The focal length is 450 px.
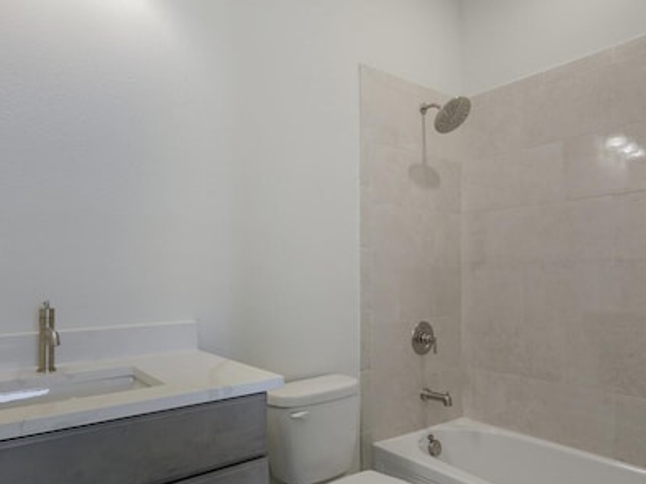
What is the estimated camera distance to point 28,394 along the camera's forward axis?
1093 millimetres

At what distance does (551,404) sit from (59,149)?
228 centimetres

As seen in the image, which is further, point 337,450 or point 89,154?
point 337,450

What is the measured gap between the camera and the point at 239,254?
65.6 inches

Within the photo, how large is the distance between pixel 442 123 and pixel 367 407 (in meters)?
1.35

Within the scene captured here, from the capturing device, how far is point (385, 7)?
2258mm

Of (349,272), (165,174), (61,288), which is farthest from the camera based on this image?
(349,272)

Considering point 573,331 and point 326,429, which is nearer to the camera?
point 326,429

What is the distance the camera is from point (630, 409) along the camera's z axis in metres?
1.92

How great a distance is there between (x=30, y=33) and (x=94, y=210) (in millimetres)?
523

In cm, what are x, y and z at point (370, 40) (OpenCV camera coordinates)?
(21, -93, 218)

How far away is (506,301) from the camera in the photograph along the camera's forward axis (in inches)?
92.0

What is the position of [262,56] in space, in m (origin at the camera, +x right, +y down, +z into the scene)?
(-0.24, -0.72, 1.79)

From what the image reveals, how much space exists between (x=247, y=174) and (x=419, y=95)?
111cm

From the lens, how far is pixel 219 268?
1615 mm

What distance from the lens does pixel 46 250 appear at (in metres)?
1.26

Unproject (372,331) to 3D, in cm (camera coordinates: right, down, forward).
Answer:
(22, 41, 206)

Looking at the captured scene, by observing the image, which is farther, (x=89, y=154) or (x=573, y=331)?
(x=573, y=331)

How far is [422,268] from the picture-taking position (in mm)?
2299

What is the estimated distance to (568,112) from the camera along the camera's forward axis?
2.20 meters

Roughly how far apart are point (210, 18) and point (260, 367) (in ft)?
4.26

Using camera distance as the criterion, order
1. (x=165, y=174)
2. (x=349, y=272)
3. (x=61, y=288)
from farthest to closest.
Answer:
1. (x=349, y=272)
2. (x=165, y=174)
3. (x=61, y=288)

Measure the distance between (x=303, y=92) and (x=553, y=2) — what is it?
1.32 metres
